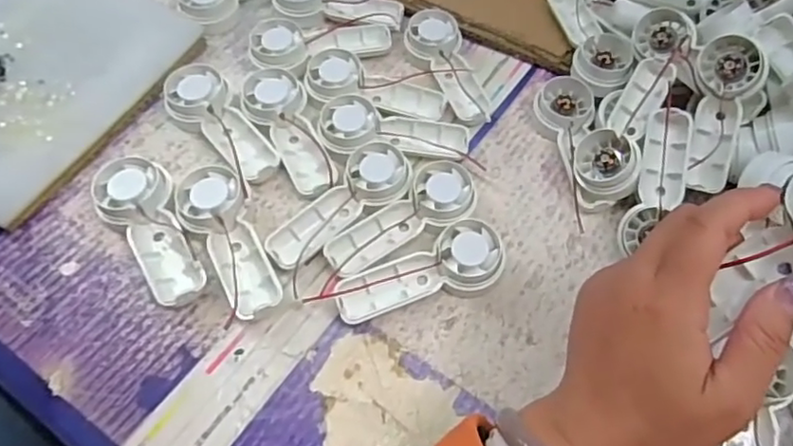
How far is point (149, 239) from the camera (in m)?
0.379
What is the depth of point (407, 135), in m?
0.443
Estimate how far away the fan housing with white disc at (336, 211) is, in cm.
41.2
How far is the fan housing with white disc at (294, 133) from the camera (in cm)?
43.9
